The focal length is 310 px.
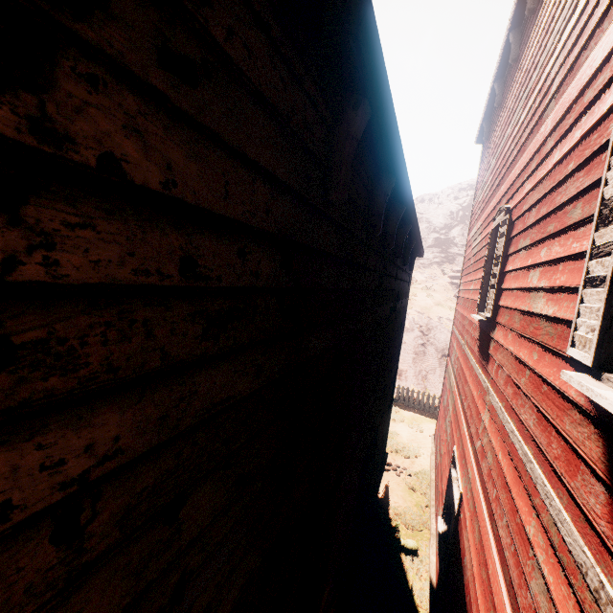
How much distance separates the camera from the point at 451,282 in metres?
29.4

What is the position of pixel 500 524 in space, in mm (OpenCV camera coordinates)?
(1639, 1841, 2590)

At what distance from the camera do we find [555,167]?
2.67 meters

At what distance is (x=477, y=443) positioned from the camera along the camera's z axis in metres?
3.93

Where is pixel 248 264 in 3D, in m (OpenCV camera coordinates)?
(-0.21, -0.15, 1.09)

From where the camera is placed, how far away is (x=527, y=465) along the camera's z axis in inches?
86.7

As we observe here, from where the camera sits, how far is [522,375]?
2.64m

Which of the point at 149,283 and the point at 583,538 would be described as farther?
the point at 583,538

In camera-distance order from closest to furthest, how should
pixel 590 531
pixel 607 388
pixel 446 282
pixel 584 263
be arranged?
pixel 607 388 → pixel 590 531 → pixel 584 263 → pixel 446 282

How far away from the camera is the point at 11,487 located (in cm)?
53

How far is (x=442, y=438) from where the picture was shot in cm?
802

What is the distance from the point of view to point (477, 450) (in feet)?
12.6

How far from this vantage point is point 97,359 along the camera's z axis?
63 centimetres

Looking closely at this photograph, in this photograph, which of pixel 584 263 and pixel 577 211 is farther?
pixel 577 211

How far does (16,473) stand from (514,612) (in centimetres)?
304

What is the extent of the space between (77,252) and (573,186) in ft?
9.66

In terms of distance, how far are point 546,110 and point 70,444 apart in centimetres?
462

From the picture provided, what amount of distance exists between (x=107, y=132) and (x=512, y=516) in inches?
129

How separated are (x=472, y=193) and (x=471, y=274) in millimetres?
44422

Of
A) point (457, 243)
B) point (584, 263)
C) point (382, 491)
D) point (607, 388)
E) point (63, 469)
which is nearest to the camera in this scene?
point (63, 469)

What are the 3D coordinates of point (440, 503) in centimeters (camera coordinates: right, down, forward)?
(286, 421, 655)

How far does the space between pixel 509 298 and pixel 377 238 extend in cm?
169

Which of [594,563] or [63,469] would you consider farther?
[594,563]
